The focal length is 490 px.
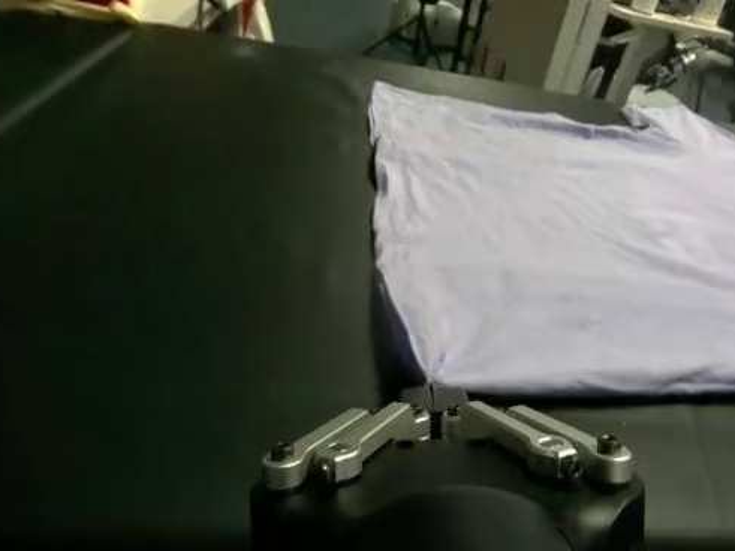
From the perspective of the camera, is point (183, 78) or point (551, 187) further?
point (183, 78)

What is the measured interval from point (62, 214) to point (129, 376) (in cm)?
14.1

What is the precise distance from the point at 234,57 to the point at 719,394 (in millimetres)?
554

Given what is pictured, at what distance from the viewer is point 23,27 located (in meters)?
0.535

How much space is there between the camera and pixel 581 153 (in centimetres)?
49.2

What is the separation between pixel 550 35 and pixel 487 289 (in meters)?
1.254

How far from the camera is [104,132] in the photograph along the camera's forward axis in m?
0.400

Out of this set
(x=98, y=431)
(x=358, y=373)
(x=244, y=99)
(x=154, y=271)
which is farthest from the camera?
(x=244, y=99)

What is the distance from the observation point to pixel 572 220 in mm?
383

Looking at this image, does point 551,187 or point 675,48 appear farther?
point 675,48

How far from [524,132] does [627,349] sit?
30.6 centimetres

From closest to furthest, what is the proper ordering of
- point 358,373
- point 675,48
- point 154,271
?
point 358,373
point 154,271
point 675,48

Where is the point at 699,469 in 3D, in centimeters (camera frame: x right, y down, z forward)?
(16.6, 9.7, 23.0)

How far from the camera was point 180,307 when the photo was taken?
27.4 centimetres

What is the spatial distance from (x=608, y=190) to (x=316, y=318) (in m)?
0.311

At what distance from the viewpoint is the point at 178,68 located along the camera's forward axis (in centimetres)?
51.7

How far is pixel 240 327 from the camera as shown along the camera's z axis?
0.878ft

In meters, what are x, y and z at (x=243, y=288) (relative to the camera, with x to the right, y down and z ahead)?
(-0.071, 0.007, 0.290)

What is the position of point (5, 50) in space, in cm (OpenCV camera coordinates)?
(-33.7, -21.0, 48.8)

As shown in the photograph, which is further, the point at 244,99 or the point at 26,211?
the point at 244,99

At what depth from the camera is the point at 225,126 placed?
1.425ft

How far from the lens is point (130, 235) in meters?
0.313

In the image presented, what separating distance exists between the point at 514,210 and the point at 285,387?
0.239m
